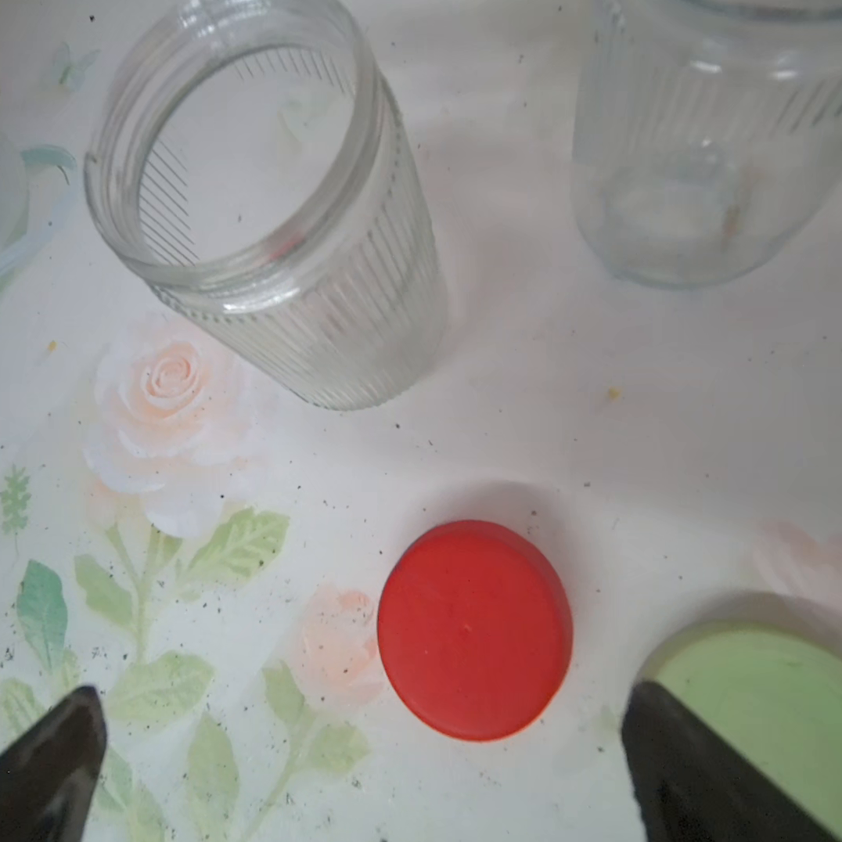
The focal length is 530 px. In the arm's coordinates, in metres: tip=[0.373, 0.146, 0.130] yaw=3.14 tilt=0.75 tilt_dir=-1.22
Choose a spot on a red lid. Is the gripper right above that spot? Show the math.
Red lid: at (477, 631)
Spot straight below the gripper: (452, 626)
Offset right in the picture ≈ 0.009 m
Offset up in the picture ≈ -0.001 m
Picture right, in the arm's axes = (cos(yaw), sin(yaw)) = (cos(3.14), sin(3.14)) = (-1.000, 0.002)
Picture up, in the arm's axes = (-sin(yaw), cos(yaw)) = (-0.002, -1.000)
Move = offset right × picture right + offset up × picture up = 0.009 × (-1.000, 0.002) + (-0.001) × (-0.002, -1.000) = (-0.009, 0.001) m
Goal = tip + move = (0.373, 0.146) + (-0.009, 0.001) = (0.364, 0.147) m
Distance to move = √((-0.009)² + 0.001²) = 0.009 m
Lined up (within 0.02 m)? 0.009 < 0.02, so yes
